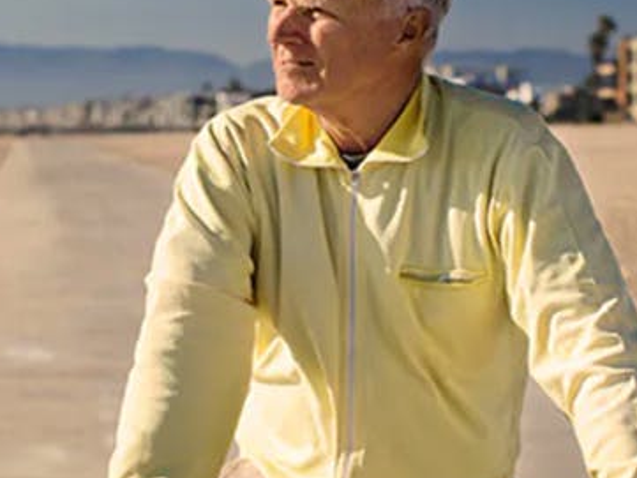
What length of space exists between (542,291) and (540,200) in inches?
4.7

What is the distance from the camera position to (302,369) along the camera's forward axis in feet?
8.11

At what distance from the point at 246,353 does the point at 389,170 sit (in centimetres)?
30

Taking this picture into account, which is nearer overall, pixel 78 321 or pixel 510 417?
pixel 510 417

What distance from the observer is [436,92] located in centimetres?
257

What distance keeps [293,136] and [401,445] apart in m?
0.43

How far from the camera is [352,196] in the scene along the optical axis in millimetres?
2457

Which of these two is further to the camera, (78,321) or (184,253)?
(78,321)

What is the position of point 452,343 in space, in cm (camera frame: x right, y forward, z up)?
(17, 245, -13)

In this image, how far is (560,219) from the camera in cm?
238

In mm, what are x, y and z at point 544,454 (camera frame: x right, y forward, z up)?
(937, 7837, -893)

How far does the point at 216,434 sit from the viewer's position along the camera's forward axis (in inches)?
94.9

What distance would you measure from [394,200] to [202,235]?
252 millimetres

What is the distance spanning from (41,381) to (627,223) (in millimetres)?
17349

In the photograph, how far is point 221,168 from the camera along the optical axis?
2487 mm

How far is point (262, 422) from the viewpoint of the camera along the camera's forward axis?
2575mm

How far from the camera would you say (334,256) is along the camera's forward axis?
8.07ft

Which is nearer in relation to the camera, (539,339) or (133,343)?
(539,339)

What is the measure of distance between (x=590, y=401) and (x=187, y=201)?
0.59 metres

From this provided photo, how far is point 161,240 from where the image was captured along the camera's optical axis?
2.48m

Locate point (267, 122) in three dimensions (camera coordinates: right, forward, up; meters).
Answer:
(-0.07, 2.54, 0.16)
